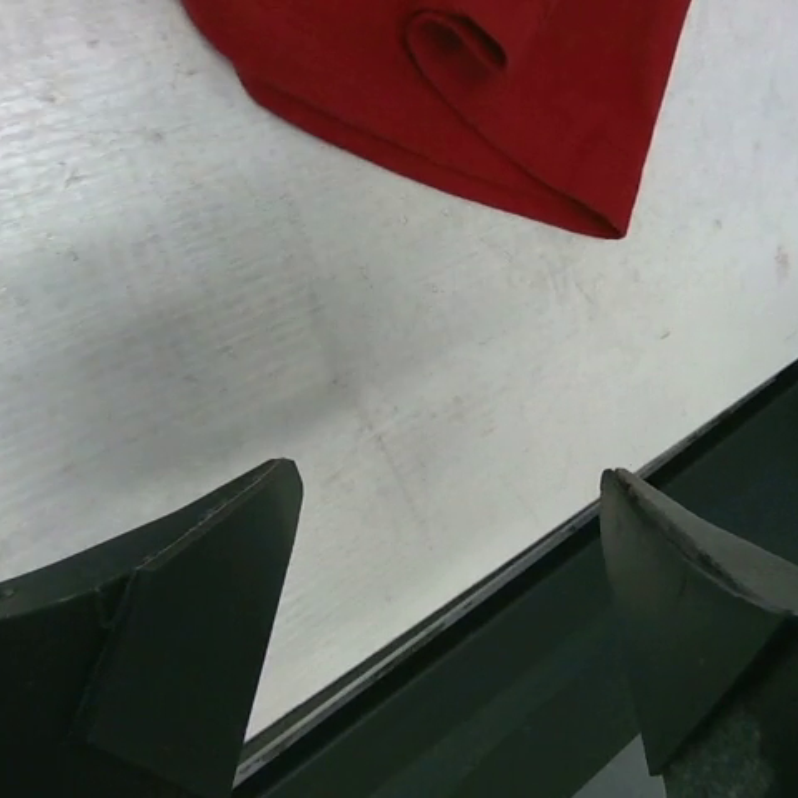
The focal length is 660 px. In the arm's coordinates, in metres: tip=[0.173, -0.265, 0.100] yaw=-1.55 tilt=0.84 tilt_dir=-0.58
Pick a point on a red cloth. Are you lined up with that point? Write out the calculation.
Red cloth: pixel (517, 107)
Where the gripper would land if lowered straight down: (321, 409)
Error right in the picture ~ 0.072 m
Error up in the picture ~ 0.102 m
Picture right, in the arm's axes = (cos(yaw), sin(yaw)) = (cos(-1.55), sin(-1.55)) = (0.021, -1.000)
Picture up, in the arm's axes = (-sin(yaw), cos(yaw)) = (1.000, 0.021)
Move = error right * picture right + error up * picture up = 0.072 * (0.021, -1.000) + 0.102 * (1.000, 0.021) = (0.104, -0.070) m
Goal = tip + move = (0.173, -0.265) + (0.104, -0.070) = (0.277, -0.335) m
Distance to move = sqrt(0.104**2 + (-0.070)**2) = 0.125 m
Lined up (within 0.02 m)? 0.125 >= 0.02, so no
